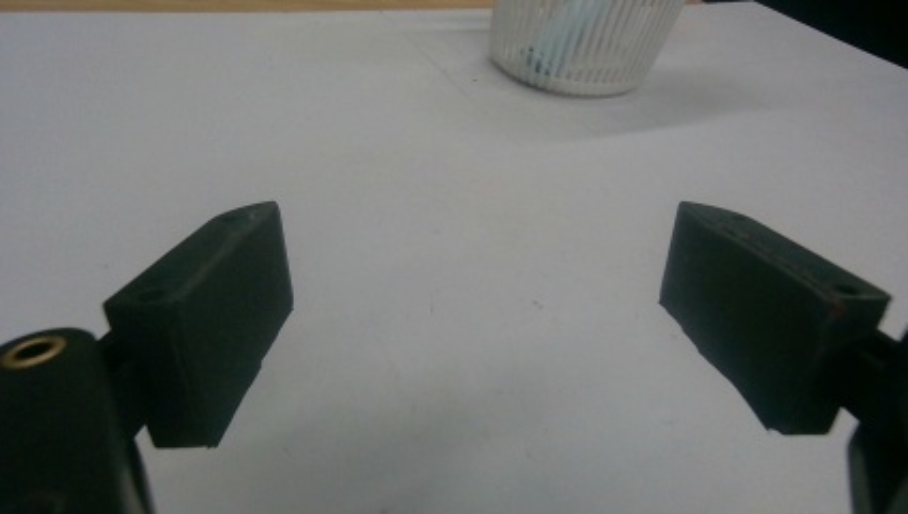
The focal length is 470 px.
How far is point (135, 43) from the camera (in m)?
0.292
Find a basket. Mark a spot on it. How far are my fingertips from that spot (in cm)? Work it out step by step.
Where the fingertips would meet: pixel (475, 237), depth ≈ 10.8 cm
Basket: pixel (583, 41), depth ≈ 29.9 cm
Forward = object depth - fingertip depth = 29.9 - 10.8 = 19.1 cm
Right of the fingertips ≈ 7.9 cm
Down from the fingertips ≈ -13.5 cm
Distance = √(forward² + right² + down²) = √(19.1² + 7.9² + (-13.5)²) = 24.7 cm
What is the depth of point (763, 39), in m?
0.521
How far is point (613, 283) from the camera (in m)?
0.203
